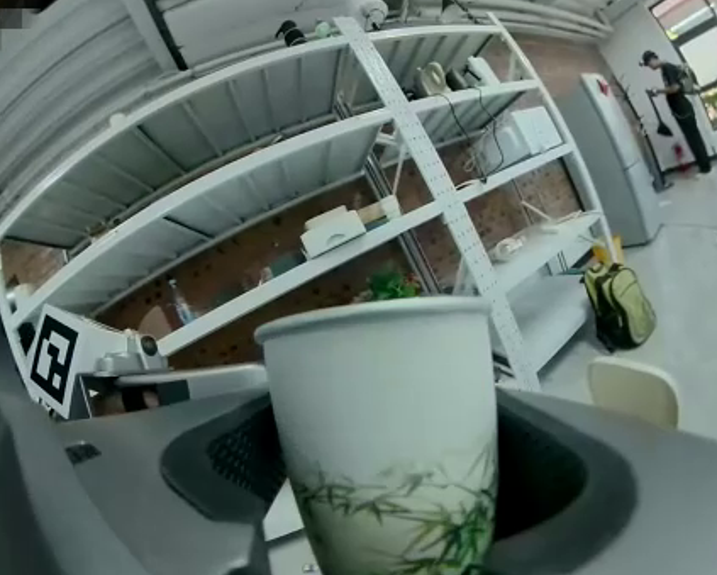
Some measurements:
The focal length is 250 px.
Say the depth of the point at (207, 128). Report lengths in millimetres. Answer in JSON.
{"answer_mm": 1041}
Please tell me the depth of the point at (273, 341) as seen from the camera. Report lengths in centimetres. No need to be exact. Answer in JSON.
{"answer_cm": 6}
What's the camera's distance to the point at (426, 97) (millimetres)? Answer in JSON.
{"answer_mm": 997}
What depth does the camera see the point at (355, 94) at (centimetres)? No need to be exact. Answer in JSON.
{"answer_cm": 131}
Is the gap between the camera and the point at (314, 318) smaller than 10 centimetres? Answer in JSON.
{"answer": true}
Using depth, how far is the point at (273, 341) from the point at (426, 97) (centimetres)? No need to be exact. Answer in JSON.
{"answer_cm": 134}
